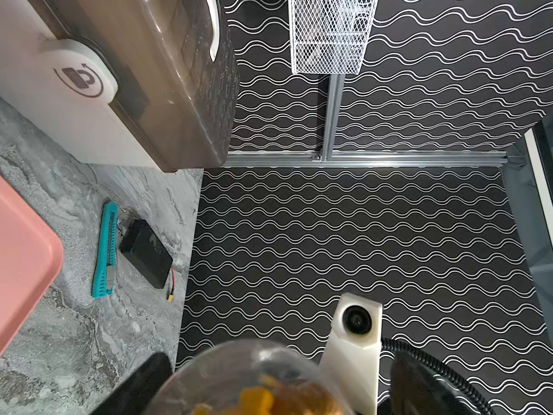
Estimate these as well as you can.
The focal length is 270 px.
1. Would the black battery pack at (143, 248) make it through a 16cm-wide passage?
yep
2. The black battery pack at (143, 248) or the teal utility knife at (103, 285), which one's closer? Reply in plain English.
The teal utility knife is closest.
